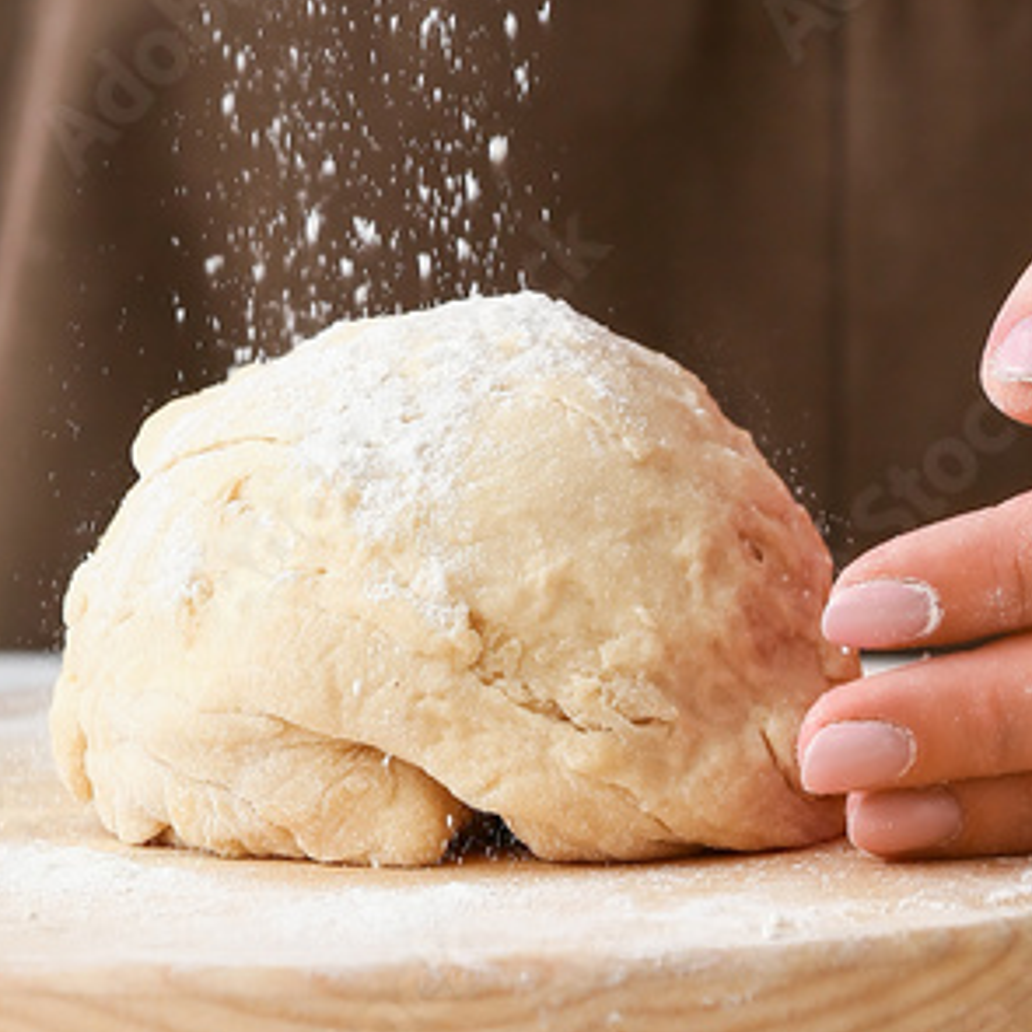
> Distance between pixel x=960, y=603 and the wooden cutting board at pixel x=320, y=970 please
Approximately 11.3 centimeters.
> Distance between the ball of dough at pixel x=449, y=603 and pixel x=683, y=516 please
Approximately 4.0 centimeters.
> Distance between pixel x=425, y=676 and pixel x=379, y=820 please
Approximately 2.3 centimeters.
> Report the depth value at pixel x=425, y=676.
Approximately 77.6 centimeters.
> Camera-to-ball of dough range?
Approximately 78.0 centimeters.
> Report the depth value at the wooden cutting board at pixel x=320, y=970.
Approximately 70.6 centimeters.
